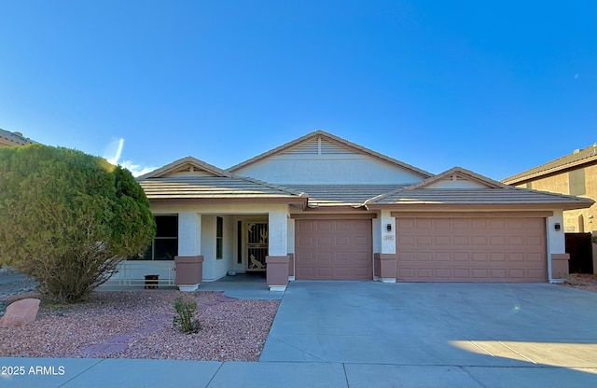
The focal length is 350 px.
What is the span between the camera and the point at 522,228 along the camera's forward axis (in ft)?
39.6

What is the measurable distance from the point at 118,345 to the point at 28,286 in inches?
323

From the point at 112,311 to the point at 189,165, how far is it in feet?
18.9

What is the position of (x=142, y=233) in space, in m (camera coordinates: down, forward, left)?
(0.91, 8.10, 3.57)

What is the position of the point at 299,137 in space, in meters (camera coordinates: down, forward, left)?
(-2.42, 15.22, -0.06)

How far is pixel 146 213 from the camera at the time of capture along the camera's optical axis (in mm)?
8516

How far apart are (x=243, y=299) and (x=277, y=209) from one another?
2.84 metres

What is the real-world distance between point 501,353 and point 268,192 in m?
7.00

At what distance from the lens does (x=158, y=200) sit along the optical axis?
34.1 feet

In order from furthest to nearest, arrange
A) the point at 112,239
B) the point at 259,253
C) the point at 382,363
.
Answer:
1. the point at 259,253
2. the point at 112,239
3. the point at 382,363

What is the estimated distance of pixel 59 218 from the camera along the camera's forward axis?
277 inches

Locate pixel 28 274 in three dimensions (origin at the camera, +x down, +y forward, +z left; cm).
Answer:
(178, 783, 597)

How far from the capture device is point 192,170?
12.2 metres

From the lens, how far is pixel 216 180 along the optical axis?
1159 centimetres

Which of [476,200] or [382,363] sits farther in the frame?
[476,200]

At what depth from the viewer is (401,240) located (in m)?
12.2

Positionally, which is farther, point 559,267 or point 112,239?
point 559,267

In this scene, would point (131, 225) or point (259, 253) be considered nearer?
point (131, 225)

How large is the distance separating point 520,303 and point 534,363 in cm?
445

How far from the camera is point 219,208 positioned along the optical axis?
35.2 feet

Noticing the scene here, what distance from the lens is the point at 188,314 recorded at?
238 inches

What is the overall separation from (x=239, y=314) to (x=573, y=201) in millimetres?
11284

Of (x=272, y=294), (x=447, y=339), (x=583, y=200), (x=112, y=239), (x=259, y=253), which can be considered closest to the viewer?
(x=447, y=339)
